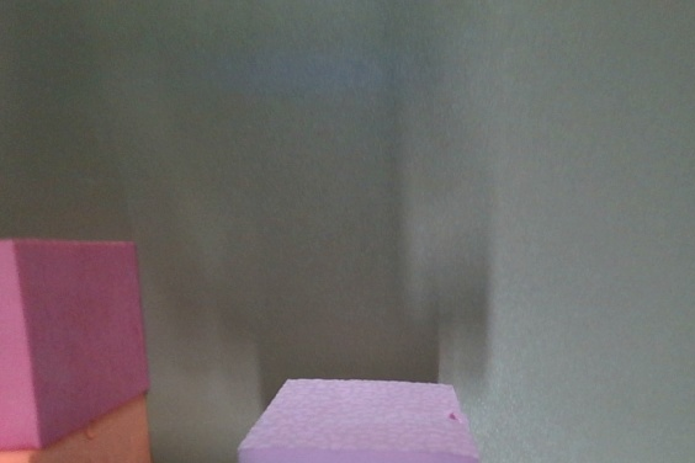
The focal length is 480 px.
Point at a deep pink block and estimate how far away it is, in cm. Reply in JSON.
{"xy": [72, 339], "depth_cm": 14.8}
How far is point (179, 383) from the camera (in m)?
0.19
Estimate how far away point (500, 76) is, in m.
0.18
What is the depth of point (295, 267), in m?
0.19
